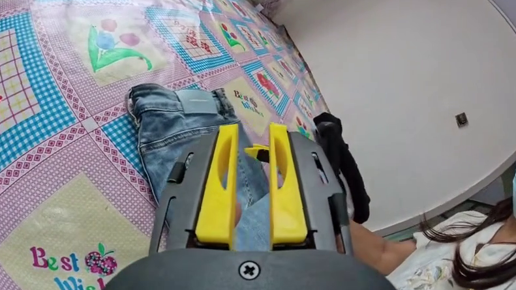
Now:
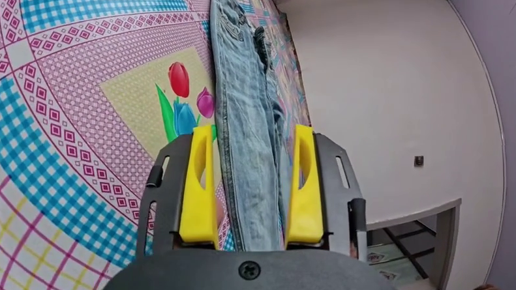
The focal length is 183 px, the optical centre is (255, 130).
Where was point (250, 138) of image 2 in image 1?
hidden
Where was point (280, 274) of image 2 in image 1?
on the gripper
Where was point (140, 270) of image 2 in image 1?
on the gripper
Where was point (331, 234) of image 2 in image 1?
on the gripper
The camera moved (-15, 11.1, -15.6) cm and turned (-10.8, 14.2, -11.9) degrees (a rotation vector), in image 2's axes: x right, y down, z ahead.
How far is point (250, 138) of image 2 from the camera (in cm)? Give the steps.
Same point in image 1: hidden, so can't triangulate
Estimated depth ≈ 37.0 cm
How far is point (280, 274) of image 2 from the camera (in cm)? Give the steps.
Same point in image 1: it moves with the camera, so can't triangulate
Estimated depth ≈ 4.5 cm
